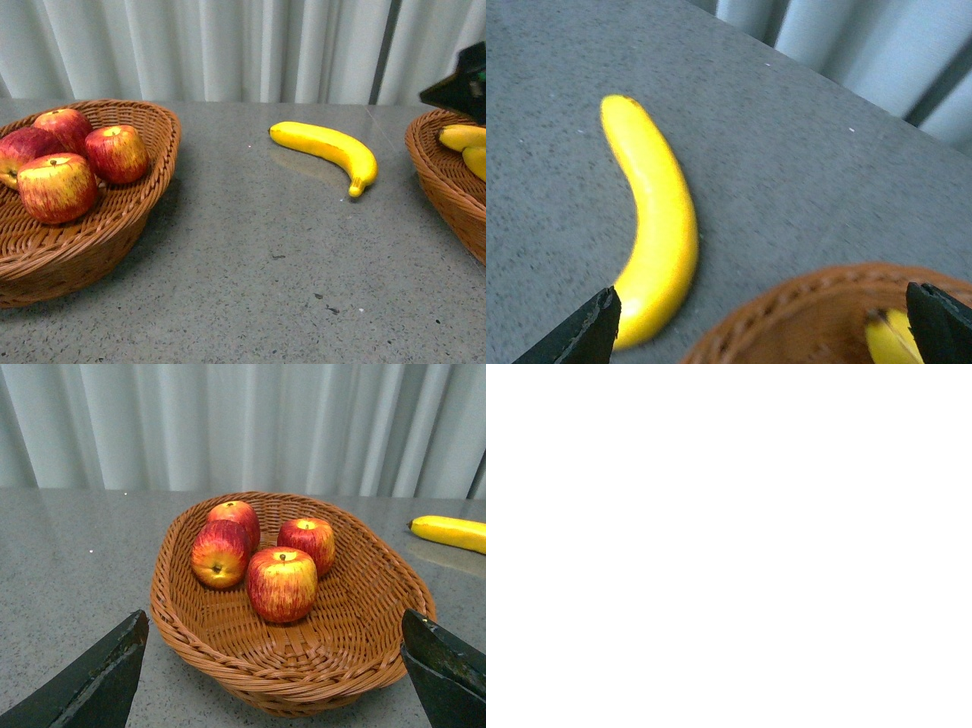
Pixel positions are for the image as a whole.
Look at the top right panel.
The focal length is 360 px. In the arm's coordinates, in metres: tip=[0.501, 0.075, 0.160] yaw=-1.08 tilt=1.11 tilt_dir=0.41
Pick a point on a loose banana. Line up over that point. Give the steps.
Loose banana: at (656, 223)
Spot straight below the gripper: (715, 349)
Offset right in the image ≈ -0.035 m
Offset up in the image ≈ 0.077 m
Image right, in the arm's axes = (cos(yaw), sin(yaw)) = (cos(-1.08), sin(-1.08)) = (0.471, -0.882)
Image up, in the arm's axes = (-sin(yaw), cos(yaw)) = (0.882, 0.471)
Move = offset right × image right + offset up × image up = -0.035 × (0.471, -0.882) + 0.077 × (0.882, 0.471) = (0.051, 0.067) m
New position = tip + move = (0.501, 0.075) + (0.051, 0.067) = (0.552, 0.142) m
Length of the move = √(0.051² + 0.067²) = 0.084 m
Lined up to begin with (within 0.02 m)? 0.084 ≥ 0.02, so no
